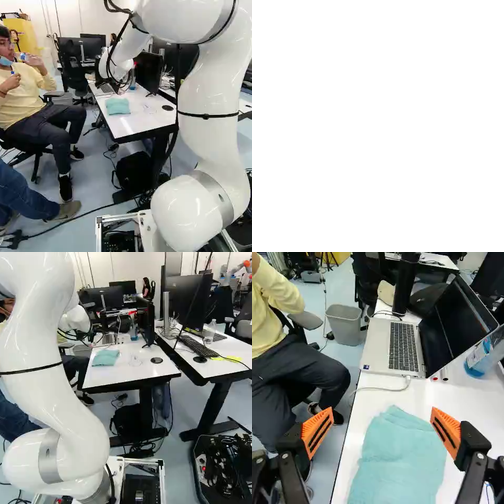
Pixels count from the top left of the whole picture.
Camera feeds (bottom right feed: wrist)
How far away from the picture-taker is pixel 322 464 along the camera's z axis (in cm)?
88.2

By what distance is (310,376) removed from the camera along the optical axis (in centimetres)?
59.8

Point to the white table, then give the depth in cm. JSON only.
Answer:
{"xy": [469, 414], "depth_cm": 36.2}

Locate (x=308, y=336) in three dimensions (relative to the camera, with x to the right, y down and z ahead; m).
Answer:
(-0.887, -0.531, 1.632)

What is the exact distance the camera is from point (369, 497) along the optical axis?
22.4 centimetres

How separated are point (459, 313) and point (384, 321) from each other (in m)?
0.30

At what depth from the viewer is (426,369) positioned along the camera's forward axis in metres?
0.44

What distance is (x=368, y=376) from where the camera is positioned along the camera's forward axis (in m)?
0.41

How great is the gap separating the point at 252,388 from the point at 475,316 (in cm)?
81.7

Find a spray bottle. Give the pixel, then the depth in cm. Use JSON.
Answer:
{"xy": [488, 354], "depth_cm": 37.6}

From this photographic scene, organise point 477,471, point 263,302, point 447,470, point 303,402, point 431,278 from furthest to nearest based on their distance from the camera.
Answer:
point 431,278 > point 303,402 > point 263,302 > point 447,470 > point 477,471

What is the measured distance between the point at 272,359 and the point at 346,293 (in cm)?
229.9

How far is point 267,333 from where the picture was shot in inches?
22.31

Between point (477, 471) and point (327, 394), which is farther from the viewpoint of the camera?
point (327, 394)

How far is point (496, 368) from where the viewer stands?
48.4 cm

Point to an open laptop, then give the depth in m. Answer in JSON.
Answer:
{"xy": [404, 346], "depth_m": 0.492}

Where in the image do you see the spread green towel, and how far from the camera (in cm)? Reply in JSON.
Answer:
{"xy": [399, 462], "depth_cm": 25.4}

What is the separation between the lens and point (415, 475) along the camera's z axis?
24.6 cm

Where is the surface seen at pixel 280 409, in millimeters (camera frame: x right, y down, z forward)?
(-412, 133, 532)

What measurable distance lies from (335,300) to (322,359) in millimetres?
2056

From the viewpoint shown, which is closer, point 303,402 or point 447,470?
point 447,470
